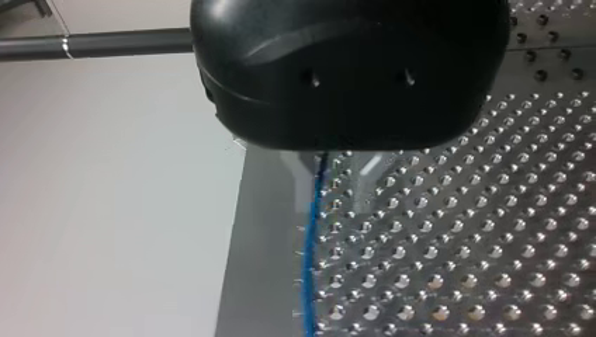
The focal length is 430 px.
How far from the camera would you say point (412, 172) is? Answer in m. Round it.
roughly 0.32 m

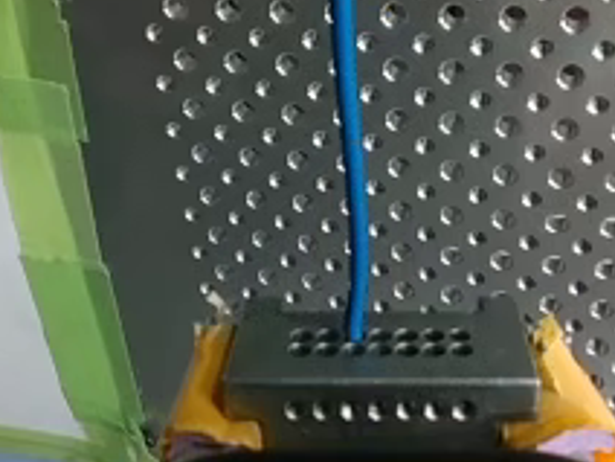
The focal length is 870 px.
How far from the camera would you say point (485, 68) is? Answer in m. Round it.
roughly 0.30 m

